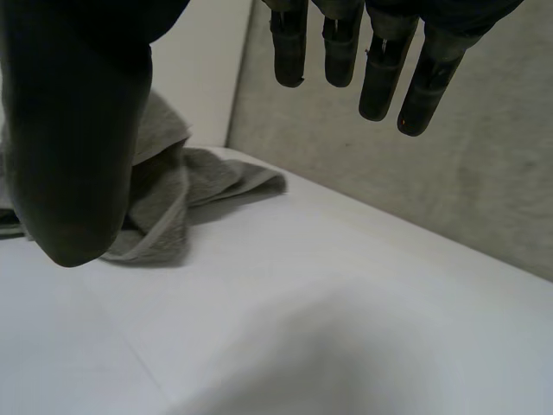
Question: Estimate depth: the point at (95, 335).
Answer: 24.3 centimeters.

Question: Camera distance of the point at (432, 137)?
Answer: 59.0 centimeters.

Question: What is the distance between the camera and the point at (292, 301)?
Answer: 32.9 centimeters.

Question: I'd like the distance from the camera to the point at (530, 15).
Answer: 48.8 centimeters.

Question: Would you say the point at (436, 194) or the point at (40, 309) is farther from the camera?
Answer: The point at (436, 194).

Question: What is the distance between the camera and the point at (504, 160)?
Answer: 52.3 centimeters.

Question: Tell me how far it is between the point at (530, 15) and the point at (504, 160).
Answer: 20.9 centimeters.

